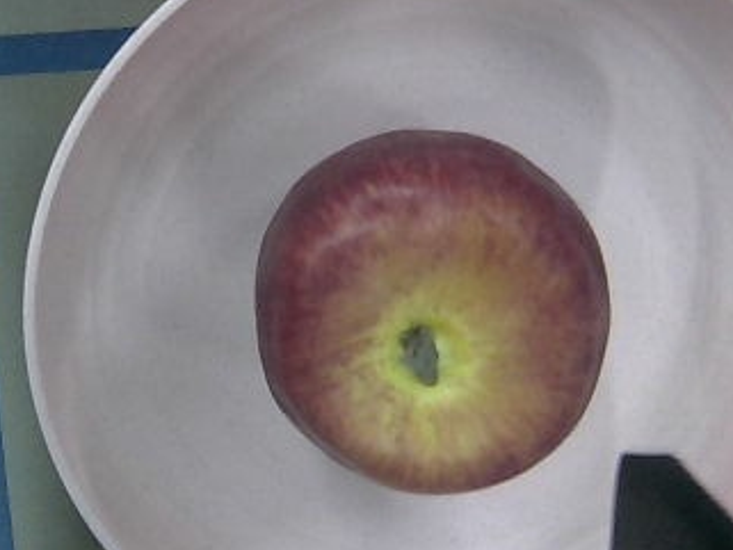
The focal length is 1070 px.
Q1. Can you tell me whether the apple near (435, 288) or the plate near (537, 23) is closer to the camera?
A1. The apple

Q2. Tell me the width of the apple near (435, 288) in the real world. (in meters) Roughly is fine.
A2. 0.07m

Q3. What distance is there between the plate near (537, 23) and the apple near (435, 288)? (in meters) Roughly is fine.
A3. 0.08m

